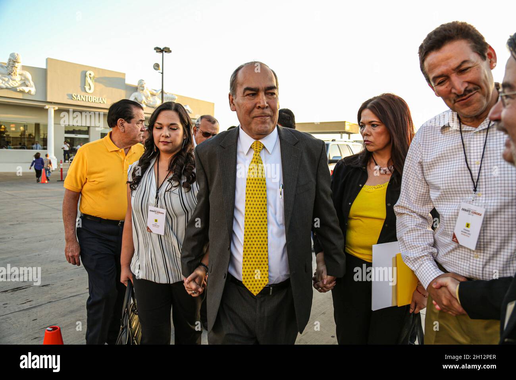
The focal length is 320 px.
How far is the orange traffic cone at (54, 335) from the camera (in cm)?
217.8
